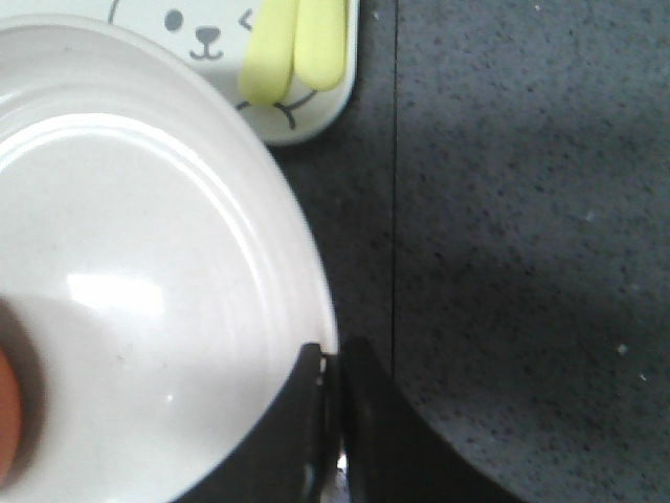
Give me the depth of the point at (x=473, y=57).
I'd say 228 millimeters.
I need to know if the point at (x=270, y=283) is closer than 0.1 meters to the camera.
no
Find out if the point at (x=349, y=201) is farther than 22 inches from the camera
no
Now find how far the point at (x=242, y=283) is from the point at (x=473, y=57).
I get 149 millimeters.
